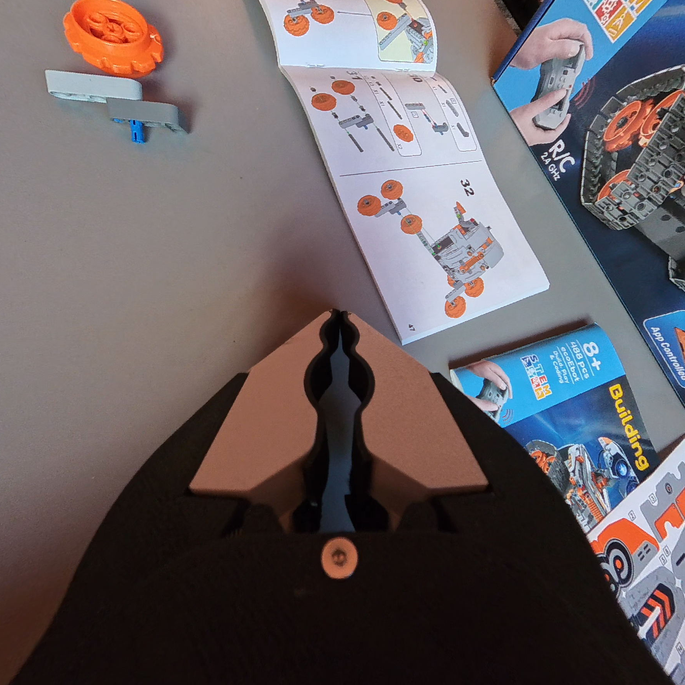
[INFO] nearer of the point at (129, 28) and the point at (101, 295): point at (101, 295)
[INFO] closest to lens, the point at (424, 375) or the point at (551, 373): point at (424, 375)
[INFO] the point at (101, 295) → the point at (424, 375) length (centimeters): 13.1
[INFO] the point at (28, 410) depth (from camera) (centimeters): 11.1
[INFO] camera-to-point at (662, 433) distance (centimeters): 20.4
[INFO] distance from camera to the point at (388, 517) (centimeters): 13.6
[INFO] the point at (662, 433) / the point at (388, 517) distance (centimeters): 20.3
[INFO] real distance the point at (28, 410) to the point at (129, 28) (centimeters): 18.3
